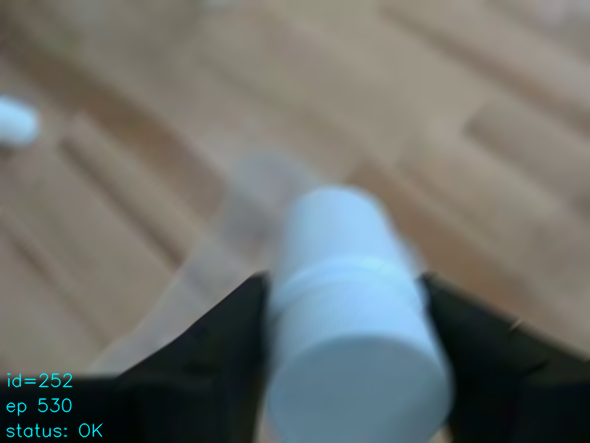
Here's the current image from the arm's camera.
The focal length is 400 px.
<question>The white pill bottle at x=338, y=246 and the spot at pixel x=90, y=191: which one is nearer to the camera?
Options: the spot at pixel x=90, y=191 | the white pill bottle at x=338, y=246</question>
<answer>the white pill bottle at x=338, y=246</answer>
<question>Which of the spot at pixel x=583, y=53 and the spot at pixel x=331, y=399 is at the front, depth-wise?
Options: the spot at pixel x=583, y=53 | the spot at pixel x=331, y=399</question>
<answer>the spot at pixel x=331, y=399</answer>
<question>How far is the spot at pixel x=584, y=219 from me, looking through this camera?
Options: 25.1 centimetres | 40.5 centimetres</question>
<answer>25.1 centimetres</answer>
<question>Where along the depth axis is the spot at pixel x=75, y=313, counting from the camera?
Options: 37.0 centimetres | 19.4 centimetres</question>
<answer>37.0 centimetres</answer>
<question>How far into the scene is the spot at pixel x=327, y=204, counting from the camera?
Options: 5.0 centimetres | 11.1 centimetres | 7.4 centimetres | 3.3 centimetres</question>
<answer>11.1 centimetres</answer>
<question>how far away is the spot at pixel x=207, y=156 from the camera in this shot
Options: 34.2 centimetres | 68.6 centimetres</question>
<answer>34.2 centimetres</answer>
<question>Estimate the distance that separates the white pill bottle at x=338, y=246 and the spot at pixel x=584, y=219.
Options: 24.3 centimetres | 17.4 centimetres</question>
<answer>24.3 centimetres</answer>
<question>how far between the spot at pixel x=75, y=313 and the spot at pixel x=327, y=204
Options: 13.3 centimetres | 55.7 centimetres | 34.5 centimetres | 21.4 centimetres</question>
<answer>34.5 centimetres</answer>
